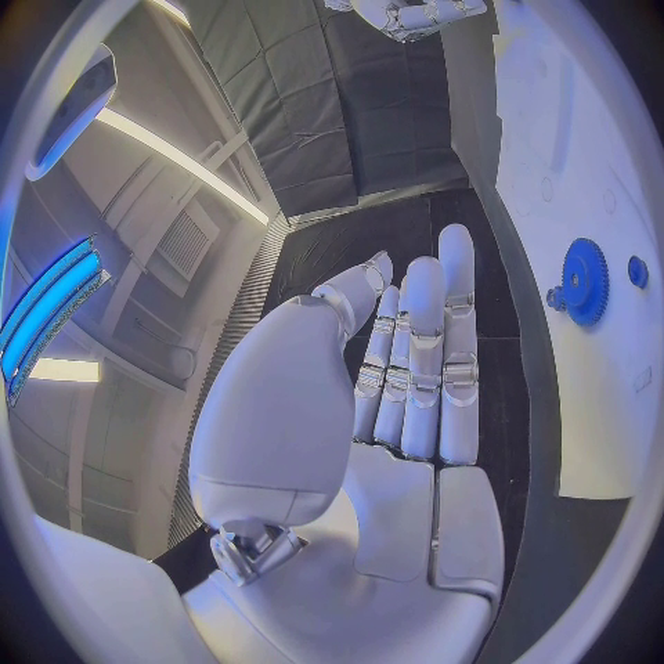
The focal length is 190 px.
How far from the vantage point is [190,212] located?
1.390 metres

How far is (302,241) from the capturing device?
129.4cm

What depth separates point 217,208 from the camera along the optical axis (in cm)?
167.1

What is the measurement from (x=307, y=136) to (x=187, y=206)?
1373 millimetres

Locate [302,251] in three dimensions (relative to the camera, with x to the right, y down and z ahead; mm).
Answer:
(-225, -457, 1247)

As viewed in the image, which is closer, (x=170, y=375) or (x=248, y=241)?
(x=170, y=375)

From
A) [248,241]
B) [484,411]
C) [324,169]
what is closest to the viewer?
[484,411]

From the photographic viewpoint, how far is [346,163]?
974mm

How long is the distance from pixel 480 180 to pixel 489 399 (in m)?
0.594

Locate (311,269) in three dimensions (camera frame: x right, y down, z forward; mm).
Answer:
(-140, -317, 1127)

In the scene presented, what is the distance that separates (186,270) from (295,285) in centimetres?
119.6

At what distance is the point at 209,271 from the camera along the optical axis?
1566 millimetres

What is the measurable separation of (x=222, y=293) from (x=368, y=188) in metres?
1.466

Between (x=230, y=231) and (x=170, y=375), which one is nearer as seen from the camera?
(x=170, y=375)

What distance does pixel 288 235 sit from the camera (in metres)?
1.412

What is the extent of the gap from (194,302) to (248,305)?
626 mm

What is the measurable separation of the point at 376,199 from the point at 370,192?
0.199 feet

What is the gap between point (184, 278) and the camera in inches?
54.74

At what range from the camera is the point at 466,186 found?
0.865 meters

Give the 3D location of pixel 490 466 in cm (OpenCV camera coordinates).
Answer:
(55.1, 37.9, 46.9)

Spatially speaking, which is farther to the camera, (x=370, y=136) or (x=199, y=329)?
(x=199, y=329)

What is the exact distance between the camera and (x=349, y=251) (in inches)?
41.33

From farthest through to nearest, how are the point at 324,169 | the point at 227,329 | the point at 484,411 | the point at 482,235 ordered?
the point at 227,329
the point at 324,169
the point at 482,235
the point at 484,411
